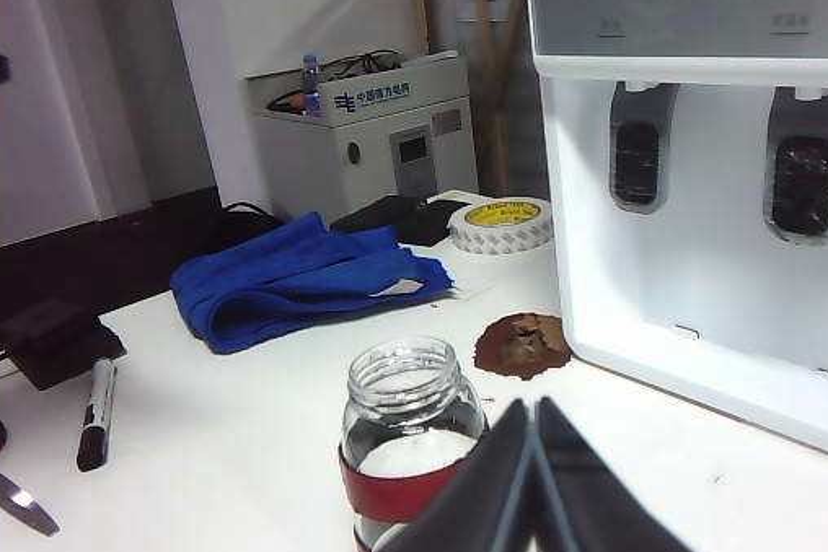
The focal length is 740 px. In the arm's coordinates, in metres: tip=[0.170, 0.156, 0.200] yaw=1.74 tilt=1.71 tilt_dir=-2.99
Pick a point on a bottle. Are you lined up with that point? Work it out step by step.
Bottle: pixel (409, 429)
Spot straight below the gripper: below the image
Offset right in the image ~ -0.043 m
Offset up in the image ~ 0.154 m
Image right, in the arm's axes = (cos(yaw), sin(yaw)) = (cos(1.74), sin(1.74)) = (-0.168, 0.986)
Image up, in the arm's axes = (-sin(yaw), cos(yaw)) = (-0.986, -0.168)
Move = offset right * image right + offset up * image up = -0.043 * (-0.168, 0.986) + 0.154 * (-0.986, -0.168) = (-0.145, -0.068) m
New position = tip + move = (0.170, 0.156) + (-0.145, -0.068) = (0.025, 0.088) m
Length of the move = sqrt((-0.145)**2 + (-0.068)**2) = 0.160 m
Lined up (within 0.02 m)? 0.160 >= 0.02, so no
